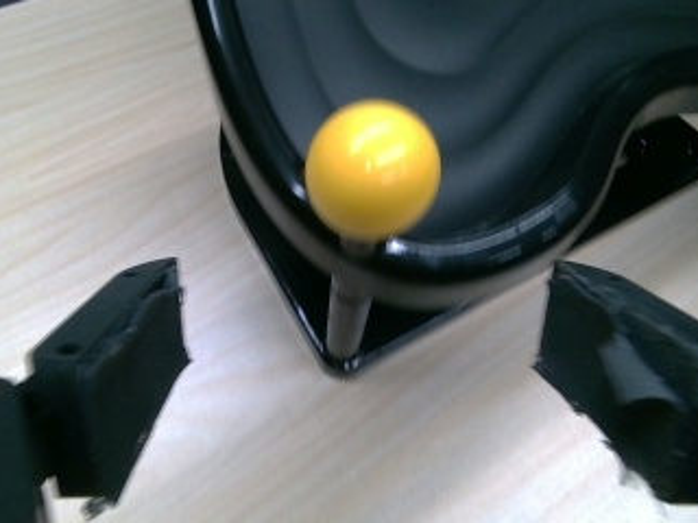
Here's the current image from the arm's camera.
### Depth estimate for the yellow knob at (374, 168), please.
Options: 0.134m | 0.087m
0.087m

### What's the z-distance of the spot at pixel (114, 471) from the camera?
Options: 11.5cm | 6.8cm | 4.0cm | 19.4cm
6.8cm

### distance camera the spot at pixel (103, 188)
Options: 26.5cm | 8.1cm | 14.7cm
26.5cm

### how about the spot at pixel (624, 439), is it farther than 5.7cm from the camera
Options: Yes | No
Yes

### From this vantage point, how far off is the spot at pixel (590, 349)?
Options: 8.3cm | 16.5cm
8.3cm

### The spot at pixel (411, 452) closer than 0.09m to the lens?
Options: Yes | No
No

